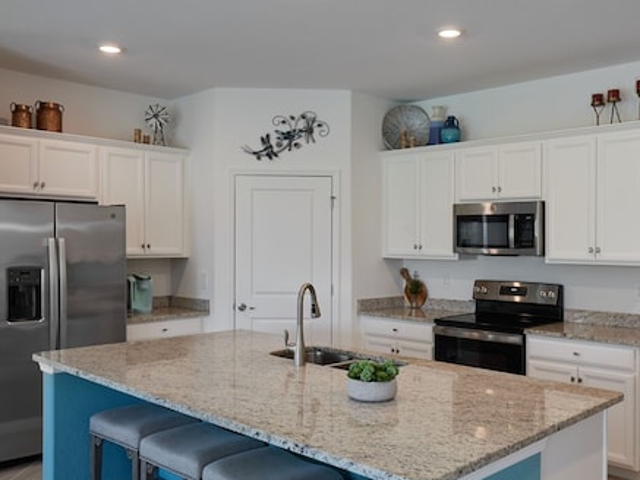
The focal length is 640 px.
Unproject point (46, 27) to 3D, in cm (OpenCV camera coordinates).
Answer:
(-154, -120, 373)

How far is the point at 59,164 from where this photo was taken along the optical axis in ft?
15.5

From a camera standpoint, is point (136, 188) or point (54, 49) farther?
point (136, 188)

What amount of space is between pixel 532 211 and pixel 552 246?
284mm

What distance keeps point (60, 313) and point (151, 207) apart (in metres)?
1.23

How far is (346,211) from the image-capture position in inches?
204

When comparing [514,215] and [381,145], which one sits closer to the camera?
[514,215]

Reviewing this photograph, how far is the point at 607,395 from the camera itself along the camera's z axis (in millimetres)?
2328

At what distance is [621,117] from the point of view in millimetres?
4274

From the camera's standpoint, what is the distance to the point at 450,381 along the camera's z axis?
8.57ft

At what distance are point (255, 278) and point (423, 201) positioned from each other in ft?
4.88

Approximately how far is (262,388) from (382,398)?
1.64 feet

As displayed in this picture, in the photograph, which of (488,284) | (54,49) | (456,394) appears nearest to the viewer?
(456,394)

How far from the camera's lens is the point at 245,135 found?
17.0ft

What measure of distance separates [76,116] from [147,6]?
2077mm

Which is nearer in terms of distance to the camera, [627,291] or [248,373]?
[248,373]

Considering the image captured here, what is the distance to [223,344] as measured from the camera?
3.50 meters

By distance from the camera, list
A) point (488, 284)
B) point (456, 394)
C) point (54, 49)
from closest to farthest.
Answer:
point (456, 394), point (54, 49), point (488, 284)

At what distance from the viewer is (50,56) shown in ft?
14.2

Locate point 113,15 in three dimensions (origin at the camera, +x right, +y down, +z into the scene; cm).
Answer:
(-110, -120, 350)

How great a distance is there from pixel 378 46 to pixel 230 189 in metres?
1.80

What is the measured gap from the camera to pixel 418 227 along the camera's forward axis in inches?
204

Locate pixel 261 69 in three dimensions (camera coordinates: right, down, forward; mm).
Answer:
(-409, -1204, 4563)
